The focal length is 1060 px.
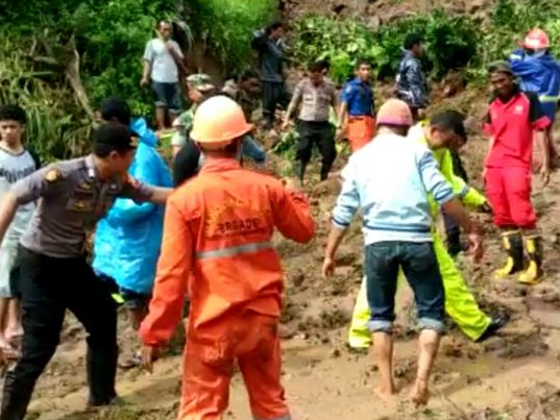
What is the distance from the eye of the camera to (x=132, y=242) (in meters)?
6.84

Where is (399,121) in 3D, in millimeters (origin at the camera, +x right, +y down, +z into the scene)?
(652, -482, 5763)

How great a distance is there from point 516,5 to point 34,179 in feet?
46.0

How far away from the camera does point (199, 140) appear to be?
4615 mm

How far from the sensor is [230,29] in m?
16.5

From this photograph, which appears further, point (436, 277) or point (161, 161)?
point (161, 161)

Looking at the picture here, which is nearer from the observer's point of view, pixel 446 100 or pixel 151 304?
pixel 151 304

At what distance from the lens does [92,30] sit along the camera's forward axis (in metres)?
14.4

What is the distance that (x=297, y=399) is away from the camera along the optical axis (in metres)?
6.28

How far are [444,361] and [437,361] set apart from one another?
45 millimetres

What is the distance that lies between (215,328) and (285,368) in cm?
234

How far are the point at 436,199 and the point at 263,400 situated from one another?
1576mm

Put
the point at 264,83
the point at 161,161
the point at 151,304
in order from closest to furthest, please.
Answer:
the point at 151,304 < the point at 161,161 < the point at 264,83

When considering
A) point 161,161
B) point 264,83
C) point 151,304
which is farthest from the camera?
point 264,83

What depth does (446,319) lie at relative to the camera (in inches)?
280

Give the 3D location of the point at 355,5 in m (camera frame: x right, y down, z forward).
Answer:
(1.38, -3.75, 19.43)

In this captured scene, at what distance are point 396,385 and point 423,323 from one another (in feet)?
2.01

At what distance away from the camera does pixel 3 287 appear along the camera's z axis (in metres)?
7.23

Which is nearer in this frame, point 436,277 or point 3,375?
point 436,277

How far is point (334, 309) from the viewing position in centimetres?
798

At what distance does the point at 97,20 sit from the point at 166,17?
45.9 inches

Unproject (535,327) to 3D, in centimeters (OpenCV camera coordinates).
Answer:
(171, 79, 709)

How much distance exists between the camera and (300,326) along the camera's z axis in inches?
302
